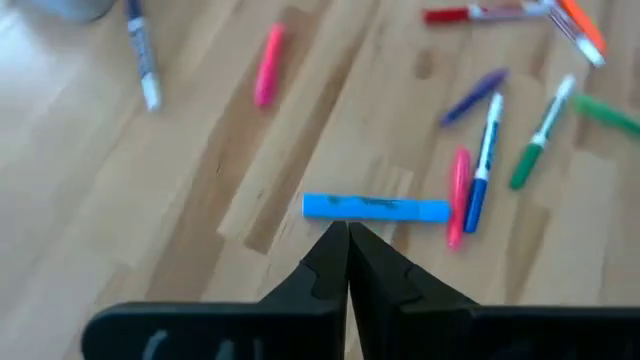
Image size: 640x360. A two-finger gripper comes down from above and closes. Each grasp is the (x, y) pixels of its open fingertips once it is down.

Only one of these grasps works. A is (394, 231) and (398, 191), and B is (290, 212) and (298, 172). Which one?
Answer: A

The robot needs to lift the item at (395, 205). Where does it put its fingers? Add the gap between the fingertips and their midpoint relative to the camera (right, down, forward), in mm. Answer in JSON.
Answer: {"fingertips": [[374, 187], [375, 232]], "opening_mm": 38, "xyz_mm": [43, 22, 268]}

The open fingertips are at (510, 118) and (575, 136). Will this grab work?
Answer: Yes

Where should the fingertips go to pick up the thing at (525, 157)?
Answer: [[527, 120], [556, 139]]

